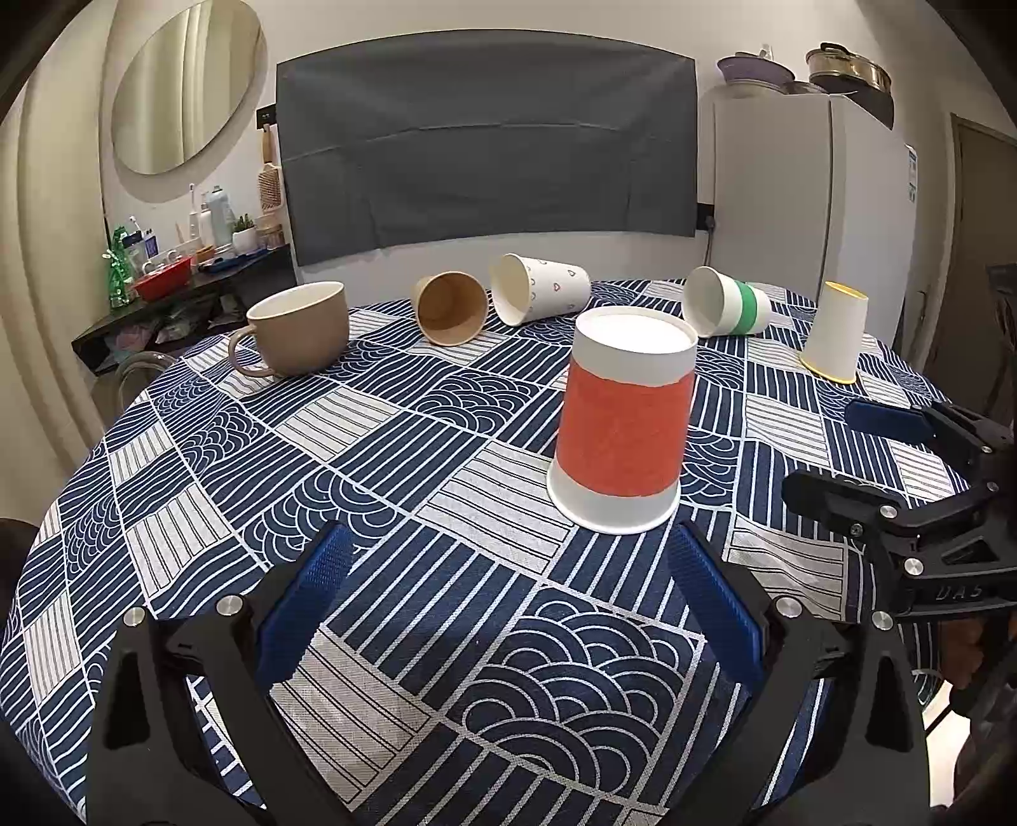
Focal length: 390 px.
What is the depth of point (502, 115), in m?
0.769
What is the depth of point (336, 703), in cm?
10.6
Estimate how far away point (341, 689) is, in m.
0.111
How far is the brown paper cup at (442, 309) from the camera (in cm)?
36.9
